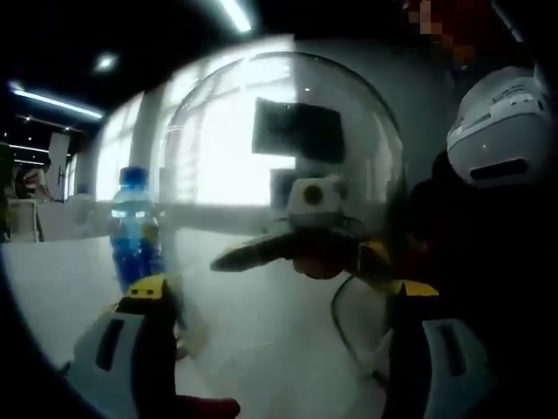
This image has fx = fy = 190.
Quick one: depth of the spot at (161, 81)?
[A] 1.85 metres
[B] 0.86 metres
[A] 1.85 metres
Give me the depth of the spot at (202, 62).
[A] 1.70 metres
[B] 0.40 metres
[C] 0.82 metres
[A] 1.70 metres
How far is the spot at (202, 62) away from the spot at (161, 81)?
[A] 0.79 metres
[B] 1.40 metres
[A] 0.79 metres
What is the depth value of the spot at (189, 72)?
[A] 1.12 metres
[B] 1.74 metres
[B] 1.74 metres
